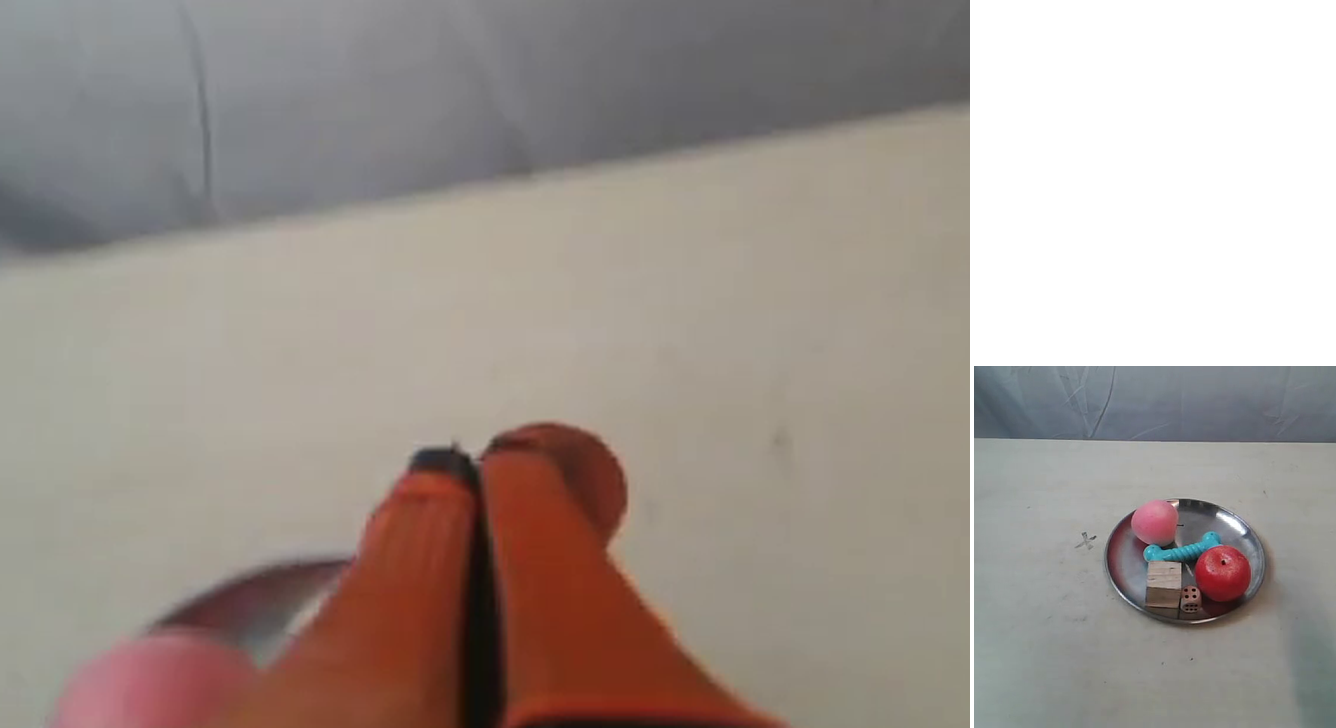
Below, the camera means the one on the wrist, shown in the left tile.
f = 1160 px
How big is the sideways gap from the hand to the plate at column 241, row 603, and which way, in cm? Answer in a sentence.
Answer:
The sideways correction needed to align the end effector with the plate at column 241, row 603 is 9.6 cm to the left.
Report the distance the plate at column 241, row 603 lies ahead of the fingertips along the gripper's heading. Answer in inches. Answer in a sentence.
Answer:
In the gripper's forward direction, the gap from the tips to the plate at column 241, row 603 measures 11.6 in.
